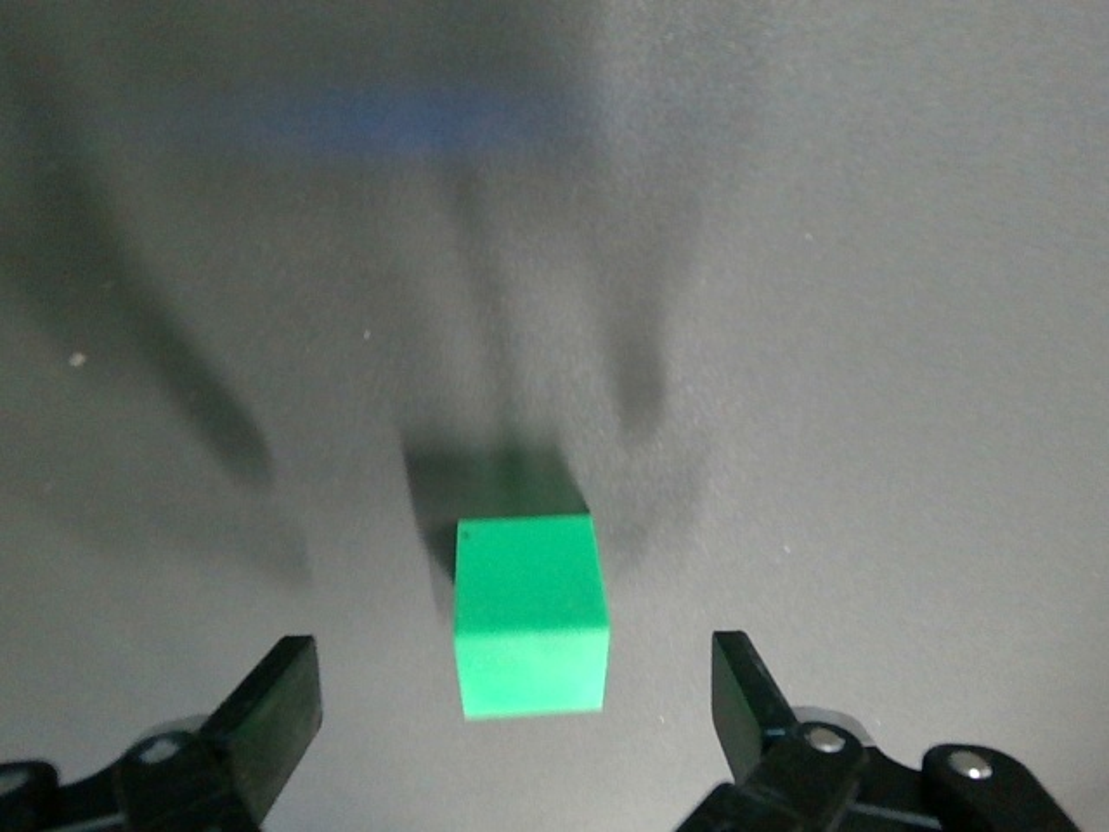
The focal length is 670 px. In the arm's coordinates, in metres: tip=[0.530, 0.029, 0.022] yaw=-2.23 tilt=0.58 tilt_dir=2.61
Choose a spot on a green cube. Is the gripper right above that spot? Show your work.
Green cube: pixel (529, 612)
Spot straight below the gripper: (517, 677)
Offset right in the image ≈ 0.004 m
Offset up in the image ≈ 0.024 m
Image right, in the arm's axes = (cos(yaw), sin(yaw)) = (cos(-2.23), sin(-2.23)) = (-0.612, -0.790)
Image up, in the arm's axes = (-sin(yaw), cos(yaw)) = (0.790, -0.612)
Move = offset right × image right + offset up × image up = 0.004 × (-0.612, -0.790) + 0.024 × (0.790, -0.612) = (0.017, -0.018) m
Goal = tip + move = (0.530, 0.029) + (0.017, -0.018) = (0.547, 0.011) m
Length of the move = √(0.017² + (-0.018)²) = 0.025 m
Lined up (within 0.02 m)? 0.025 ≥ 0.02, so no
